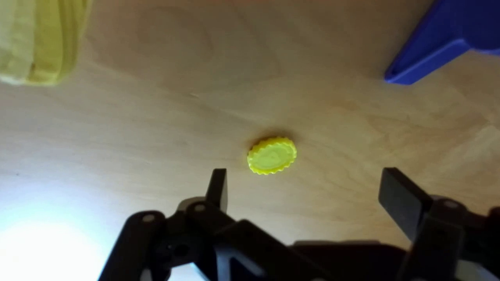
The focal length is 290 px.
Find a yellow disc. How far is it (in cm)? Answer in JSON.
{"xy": [272, 156], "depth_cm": 17.8}
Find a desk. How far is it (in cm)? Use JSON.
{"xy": [164, 128], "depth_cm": 14.6}
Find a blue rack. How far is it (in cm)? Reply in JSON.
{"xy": [441, 43], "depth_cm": 12.7}
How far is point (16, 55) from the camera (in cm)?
6.4
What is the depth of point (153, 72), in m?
0.120
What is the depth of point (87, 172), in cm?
15.5
